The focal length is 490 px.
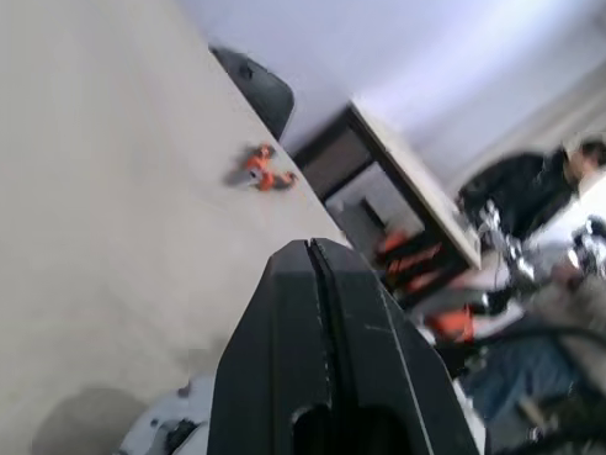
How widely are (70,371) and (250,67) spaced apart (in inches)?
30.73

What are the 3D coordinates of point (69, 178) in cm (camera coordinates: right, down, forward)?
(-12.8, -2.7, 25.3)

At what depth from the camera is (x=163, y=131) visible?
0.38 m

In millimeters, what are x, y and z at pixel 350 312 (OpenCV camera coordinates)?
(7, 12, 69)

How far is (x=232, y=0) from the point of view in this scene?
30.74 inches

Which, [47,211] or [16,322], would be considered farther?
[47,211]

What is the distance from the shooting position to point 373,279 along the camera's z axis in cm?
7.7

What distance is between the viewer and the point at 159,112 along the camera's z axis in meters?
0.39

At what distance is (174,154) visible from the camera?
14.67 inches

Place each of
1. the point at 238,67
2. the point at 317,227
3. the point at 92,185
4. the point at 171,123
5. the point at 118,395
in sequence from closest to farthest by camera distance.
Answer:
the point at 118,395
the point at 92,185
the point at 171,123
the point at 317,227
the point at 238,67

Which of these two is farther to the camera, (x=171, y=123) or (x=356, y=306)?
(x=171, y=123)

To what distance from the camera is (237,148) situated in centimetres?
49.5

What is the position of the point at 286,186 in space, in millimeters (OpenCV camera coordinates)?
(-18, -43, 518)

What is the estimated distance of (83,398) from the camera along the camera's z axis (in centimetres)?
18.4

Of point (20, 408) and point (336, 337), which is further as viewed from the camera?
point (20, 408)

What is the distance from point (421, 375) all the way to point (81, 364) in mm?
171

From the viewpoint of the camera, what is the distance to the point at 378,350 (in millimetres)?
64

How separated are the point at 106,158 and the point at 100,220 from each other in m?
0.06

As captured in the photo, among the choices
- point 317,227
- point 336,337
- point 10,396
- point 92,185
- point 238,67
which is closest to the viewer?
point 336,337

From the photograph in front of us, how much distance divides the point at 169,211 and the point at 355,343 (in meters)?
0.27

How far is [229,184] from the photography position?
16.78 inches

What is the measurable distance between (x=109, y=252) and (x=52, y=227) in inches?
1.27

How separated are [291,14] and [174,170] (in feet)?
2.13
